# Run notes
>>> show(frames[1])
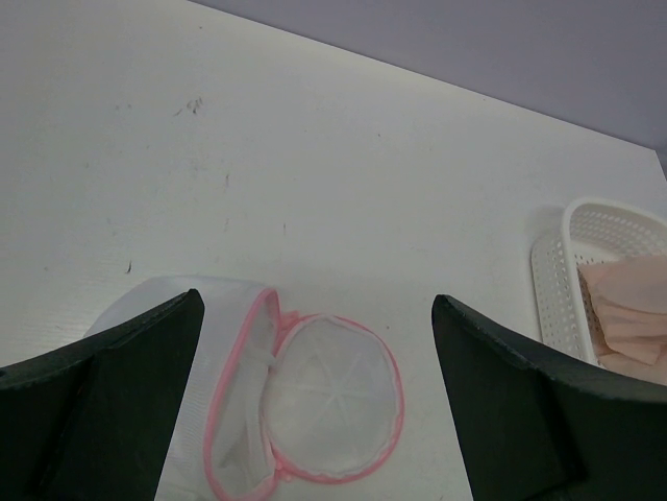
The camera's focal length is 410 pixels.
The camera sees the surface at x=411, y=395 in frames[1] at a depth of 44.4 cm.
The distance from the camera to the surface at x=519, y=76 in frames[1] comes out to 64.0 cm.
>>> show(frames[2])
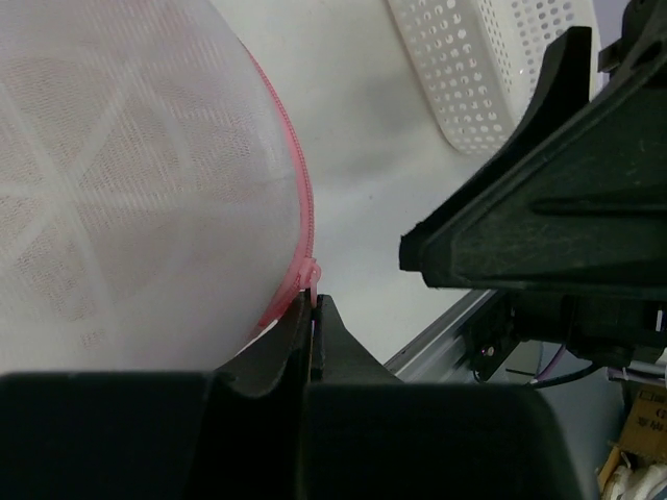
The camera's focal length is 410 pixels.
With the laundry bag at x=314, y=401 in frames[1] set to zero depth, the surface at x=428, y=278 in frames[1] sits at 10.2 cm.
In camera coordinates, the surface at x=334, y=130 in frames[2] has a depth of 31.8 cm.
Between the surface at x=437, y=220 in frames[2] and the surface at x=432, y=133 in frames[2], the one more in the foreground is the surface at x=437, y=220 in frames[2].
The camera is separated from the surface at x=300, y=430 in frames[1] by 39.2 cm.
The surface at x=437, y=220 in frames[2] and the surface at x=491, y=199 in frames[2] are 4.7 cm apart.
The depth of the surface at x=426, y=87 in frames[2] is 37.4 cm.
